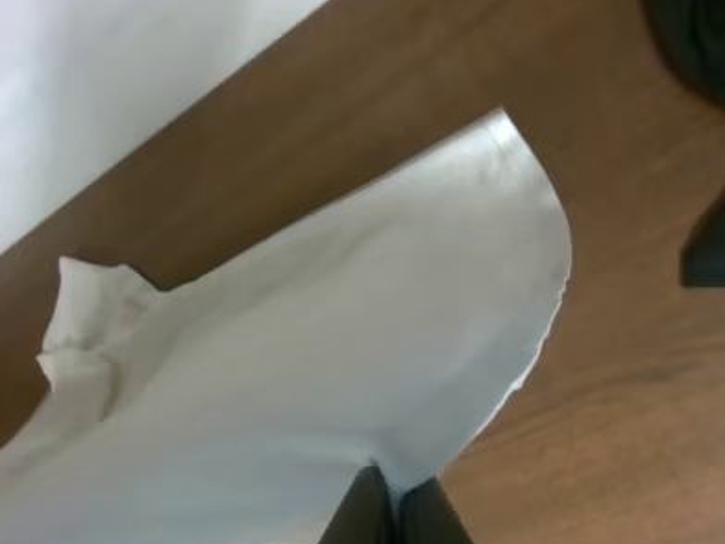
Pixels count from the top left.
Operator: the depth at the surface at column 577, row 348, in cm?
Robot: About 43.5 cm.
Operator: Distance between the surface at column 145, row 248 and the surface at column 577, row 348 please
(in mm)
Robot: About 440 mm.
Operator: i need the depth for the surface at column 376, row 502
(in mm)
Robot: About 78 mm.
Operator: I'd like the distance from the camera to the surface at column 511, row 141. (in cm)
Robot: About 47.6 cm.
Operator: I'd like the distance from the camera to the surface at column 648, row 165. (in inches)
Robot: About 16.8 in.
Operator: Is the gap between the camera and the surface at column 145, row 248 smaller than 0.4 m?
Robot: No.
